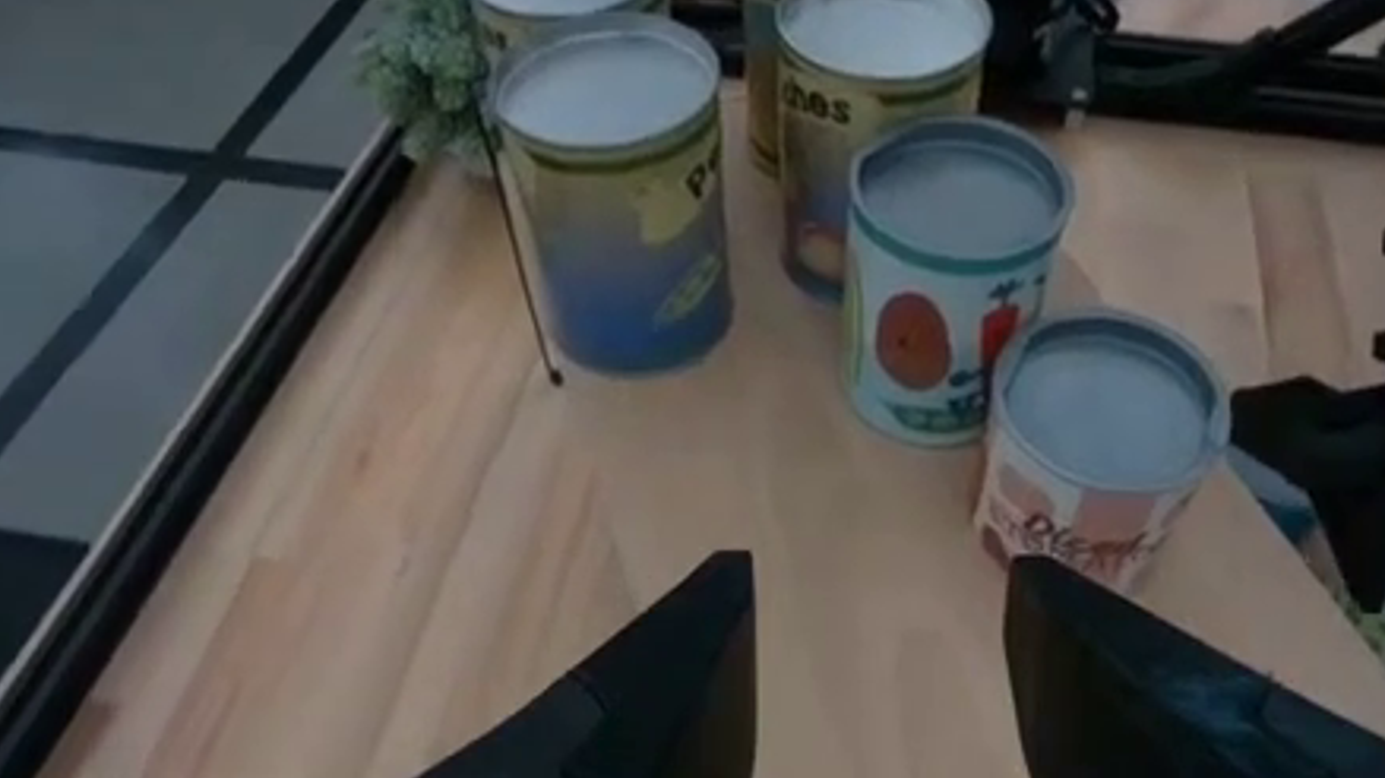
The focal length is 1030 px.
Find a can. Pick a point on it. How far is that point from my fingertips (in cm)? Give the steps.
Where the fingertips would meet: at (902, 613), depth ≈ 11.0 cm
Can: at (605, 86), depth ≈ 29.9 cm
Ahead = object depth − fingertip depth = 29.9 − 11.0 = 18.9 cm
Right of the fingertips ≈ -6.9 cm
Down from the fingertips ≈ -12.1 cm
Straight-line distance = √(ahead² + right² + down²) = √(18.9² + (-6.9)² + (-12.1)²) = 23.5 cm
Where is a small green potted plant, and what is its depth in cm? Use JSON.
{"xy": [425, 71], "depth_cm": 55.0}
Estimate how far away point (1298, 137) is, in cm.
68.7
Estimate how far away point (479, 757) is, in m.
0.06
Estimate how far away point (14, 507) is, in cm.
157.3
